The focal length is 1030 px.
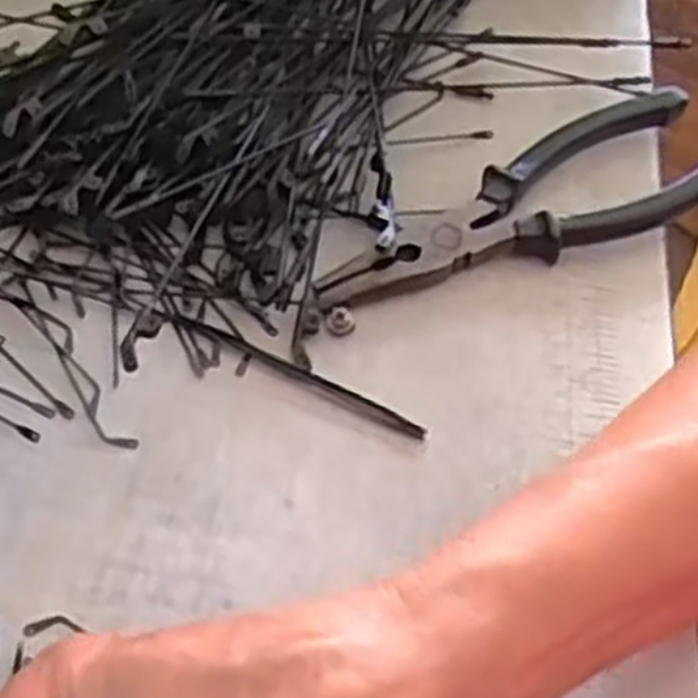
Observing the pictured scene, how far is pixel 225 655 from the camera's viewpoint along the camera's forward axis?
0.696 ft

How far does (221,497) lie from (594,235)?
176 millimetres

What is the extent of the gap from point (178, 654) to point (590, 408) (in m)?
0.200

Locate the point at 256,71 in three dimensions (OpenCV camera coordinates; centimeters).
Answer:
(-4.1, -12.4, 45.0)

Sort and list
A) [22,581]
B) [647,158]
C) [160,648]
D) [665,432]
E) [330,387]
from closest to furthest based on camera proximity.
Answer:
[160,648], [665,432], [22,581], [330,387], [647,158]

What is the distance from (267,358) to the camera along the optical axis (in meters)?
0.369

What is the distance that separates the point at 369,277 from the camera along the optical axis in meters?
0.384

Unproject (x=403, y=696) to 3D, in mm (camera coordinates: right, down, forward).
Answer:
(11, 69, 214)

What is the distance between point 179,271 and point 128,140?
5.8 centimetres

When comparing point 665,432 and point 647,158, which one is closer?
point 665,432

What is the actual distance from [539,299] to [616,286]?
0.103 feet

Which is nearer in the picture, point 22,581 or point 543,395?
point 22,581

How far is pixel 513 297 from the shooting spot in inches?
15.53

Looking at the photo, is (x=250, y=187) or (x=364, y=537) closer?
(x=364, y=537)

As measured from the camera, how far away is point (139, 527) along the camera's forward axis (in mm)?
332

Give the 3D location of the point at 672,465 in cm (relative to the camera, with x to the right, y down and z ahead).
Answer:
(7.9, 2.8, 26.0)

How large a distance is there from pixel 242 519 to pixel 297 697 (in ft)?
0.432

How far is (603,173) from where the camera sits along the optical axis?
428 mm

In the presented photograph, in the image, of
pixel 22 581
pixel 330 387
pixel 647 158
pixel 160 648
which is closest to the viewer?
pixel 160 648

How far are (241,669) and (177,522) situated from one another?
0.129 m

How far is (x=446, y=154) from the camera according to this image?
0.434 m

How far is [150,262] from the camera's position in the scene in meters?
0.389

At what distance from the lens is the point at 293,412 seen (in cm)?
35.8
